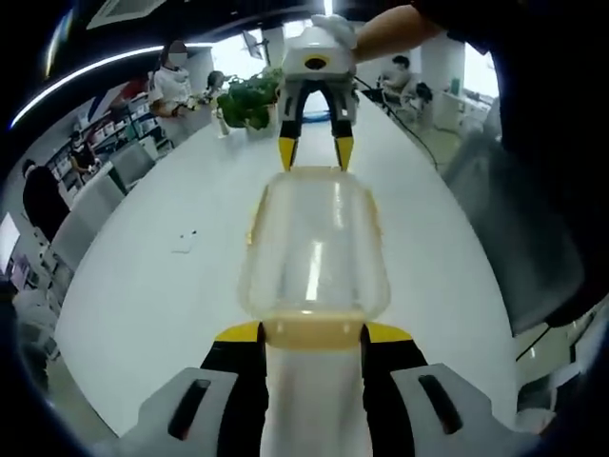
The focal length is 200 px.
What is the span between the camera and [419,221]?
0.344 metres

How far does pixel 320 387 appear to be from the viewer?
18.0 centimetres

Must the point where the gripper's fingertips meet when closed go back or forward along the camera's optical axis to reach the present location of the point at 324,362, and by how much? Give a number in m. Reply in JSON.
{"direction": "forward", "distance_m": 0.077}

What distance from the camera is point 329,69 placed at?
17.5 cm

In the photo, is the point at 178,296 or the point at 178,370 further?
the point at 178,296

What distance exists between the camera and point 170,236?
1.254 feet

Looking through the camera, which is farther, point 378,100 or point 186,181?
point 378,100

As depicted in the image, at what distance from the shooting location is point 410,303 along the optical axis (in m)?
0.241

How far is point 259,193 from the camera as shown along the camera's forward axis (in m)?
0.450

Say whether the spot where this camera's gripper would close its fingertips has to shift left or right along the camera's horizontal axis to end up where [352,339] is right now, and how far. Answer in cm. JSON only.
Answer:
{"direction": "right", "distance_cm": 2.6}

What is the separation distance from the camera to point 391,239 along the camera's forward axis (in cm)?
32.3

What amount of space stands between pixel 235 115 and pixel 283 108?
0.572 m

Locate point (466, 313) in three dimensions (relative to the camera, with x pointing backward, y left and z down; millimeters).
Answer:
(-209, -227, 125)

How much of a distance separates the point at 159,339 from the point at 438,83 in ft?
14.457

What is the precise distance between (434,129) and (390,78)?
1.205 metres

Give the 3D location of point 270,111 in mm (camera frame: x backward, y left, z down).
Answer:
(-661, 152, -439)

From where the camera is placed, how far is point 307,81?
0.670ft

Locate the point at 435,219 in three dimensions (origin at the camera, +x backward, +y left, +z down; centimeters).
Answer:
(-34.3, -24.4, -1.7)

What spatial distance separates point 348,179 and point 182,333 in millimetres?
321

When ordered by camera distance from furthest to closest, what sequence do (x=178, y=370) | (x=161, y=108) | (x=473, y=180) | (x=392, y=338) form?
(x=161, y=108) > (x=473, y=180) > (x=178, y=370) > (x=392, y=338)

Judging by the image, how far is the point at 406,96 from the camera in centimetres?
276.2

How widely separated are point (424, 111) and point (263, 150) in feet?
13.145

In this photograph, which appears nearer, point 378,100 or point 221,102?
point 221,102

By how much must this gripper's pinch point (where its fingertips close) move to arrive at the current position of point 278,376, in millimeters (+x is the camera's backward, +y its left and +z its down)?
(-67, 36, 126)

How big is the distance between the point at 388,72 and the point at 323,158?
333.3 cm

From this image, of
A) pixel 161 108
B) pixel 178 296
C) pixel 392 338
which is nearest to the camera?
pixel 392 338

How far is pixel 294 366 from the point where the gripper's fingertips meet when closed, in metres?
0.138
